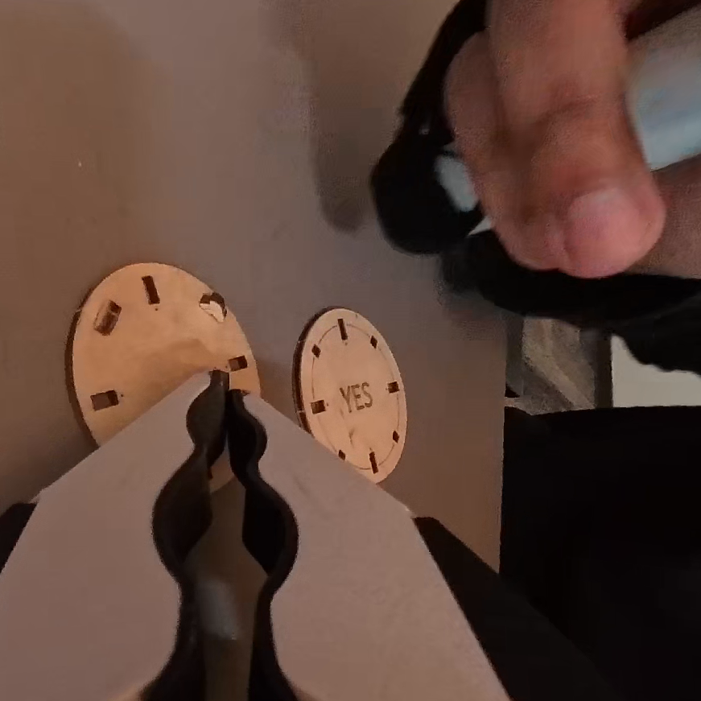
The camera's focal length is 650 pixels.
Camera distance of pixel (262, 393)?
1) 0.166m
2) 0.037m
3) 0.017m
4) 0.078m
1)
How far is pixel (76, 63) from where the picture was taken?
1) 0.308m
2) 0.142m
2)
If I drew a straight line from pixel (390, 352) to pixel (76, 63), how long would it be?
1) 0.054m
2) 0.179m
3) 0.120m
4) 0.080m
3)
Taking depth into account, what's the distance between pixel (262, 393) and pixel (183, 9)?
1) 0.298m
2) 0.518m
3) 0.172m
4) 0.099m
4)
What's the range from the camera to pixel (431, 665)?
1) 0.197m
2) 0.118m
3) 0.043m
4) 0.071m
4)
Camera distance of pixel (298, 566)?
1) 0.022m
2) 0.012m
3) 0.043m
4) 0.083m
4)
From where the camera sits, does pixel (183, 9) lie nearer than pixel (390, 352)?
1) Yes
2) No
1)
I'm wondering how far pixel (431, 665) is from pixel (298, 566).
0.021m
